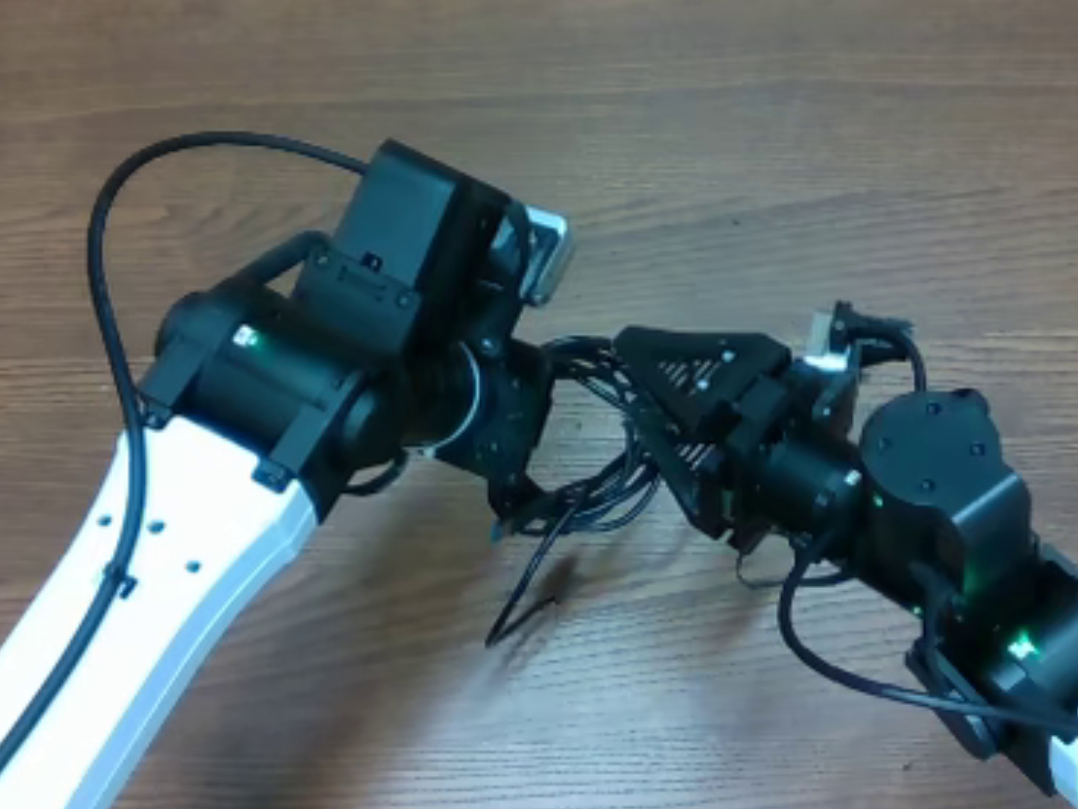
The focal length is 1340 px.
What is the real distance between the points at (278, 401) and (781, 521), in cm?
28.9
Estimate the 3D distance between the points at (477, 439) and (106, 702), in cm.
24.8
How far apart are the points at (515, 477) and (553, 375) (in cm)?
5.1
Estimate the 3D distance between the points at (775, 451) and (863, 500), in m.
0.07
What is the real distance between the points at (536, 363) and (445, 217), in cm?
12.4
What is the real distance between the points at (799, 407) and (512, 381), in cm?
14.3
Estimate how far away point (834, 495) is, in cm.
63.0
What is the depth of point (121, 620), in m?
0.42
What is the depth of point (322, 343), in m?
0.47
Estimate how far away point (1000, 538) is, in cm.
55.1
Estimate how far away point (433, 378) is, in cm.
56.4
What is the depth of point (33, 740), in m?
0.41
